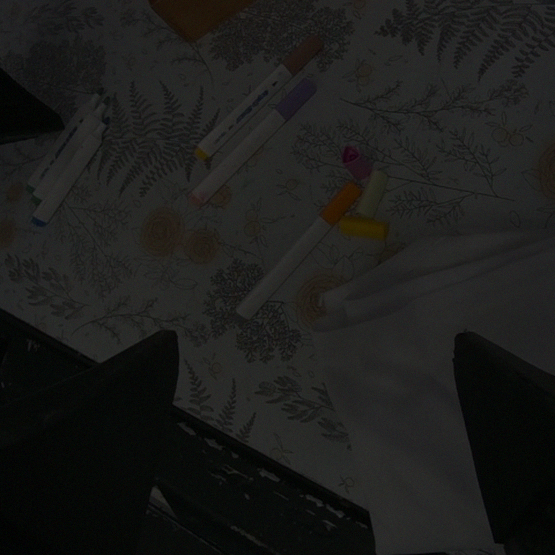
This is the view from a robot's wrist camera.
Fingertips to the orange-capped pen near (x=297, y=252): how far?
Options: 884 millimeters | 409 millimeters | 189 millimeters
189 millimeters
